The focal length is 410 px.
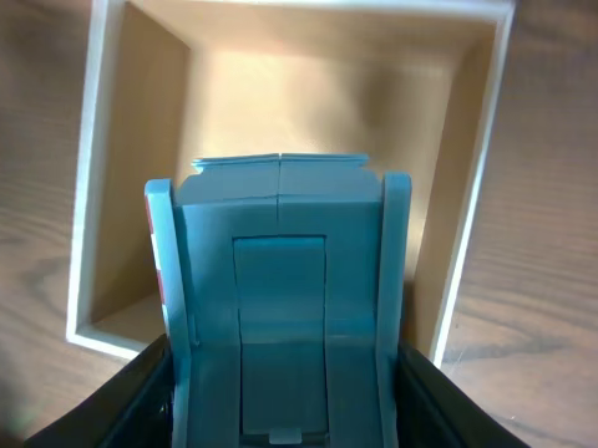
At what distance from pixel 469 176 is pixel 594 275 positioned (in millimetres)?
150

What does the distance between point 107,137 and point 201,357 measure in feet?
0.539

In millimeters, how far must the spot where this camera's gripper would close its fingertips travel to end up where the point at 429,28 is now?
170

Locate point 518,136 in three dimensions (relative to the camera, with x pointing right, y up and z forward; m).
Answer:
(0.137, 0.055, 0.258)

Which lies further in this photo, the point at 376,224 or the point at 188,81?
the point at 188,81

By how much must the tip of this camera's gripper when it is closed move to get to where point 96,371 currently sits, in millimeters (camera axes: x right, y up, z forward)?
(-164, -89, 234)

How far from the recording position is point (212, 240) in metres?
0.075

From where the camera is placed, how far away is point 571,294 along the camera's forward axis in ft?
0.864

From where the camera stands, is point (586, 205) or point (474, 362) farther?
point (474, 362)

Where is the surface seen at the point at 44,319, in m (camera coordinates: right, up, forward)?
(-0.217, -0.081, 0.332)

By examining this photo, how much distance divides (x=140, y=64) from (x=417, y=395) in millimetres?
223

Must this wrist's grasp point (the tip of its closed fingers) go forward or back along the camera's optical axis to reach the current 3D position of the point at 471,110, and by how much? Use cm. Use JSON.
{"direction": "forward", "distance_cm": 10.0}

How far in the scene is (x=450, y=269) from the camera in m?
0.182

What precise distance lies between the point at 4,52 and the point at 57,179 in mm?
111

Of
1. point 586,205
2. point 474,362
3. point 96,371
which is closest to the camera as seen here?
point 586,205

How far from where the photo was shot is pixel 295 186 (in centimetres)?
7.9

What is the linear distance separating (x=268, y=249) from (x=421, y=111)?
0.221 meters

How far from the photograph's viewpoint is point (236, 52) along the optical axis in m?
0.280

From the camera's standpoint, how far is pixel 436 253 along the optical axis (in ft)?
0.739

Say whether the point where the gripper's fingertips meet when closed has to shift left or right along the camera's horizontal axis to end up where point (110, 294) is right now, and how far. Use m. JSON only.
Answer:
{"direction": "left", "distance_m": 0.105}

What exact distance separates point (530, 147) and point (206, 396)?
25.5 cm

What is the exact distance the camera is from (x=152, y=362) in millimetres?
75

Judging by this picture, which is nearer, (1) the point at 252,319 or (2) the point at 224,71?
(1) the point at 252,319

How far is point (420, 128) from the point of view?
0.266 metres

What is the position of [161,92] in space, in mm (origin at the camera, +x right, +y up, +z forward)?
(-88, 84, 254)

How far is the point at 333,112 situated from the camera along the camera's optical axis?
0.895ft

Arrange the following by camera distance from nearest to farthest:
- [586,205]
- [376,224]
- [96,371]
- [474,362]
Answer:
[376,224] → [586,205] → [474,362] → [96,371]
